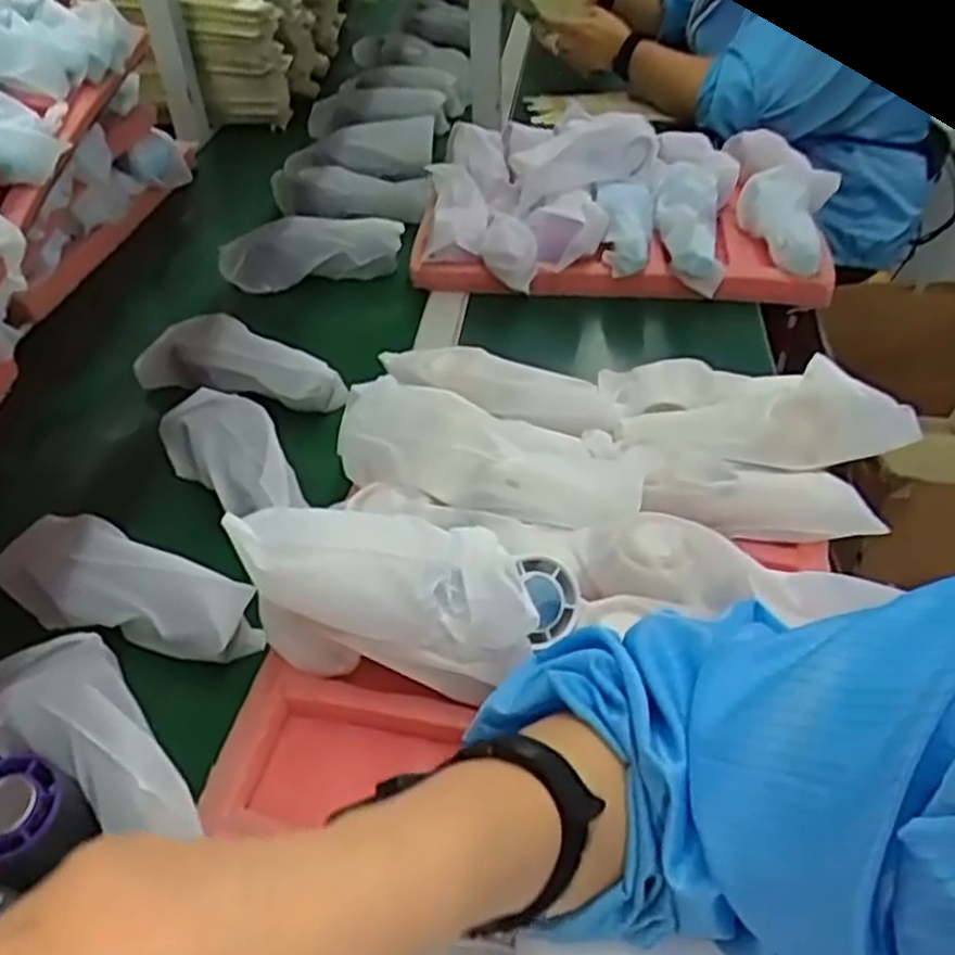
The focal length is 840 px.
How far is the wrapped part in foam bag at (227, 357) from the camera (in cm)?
73.8
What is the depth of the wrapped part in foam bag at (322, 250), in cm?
88.2
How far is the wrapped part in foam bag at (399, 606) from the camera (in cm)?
45.9
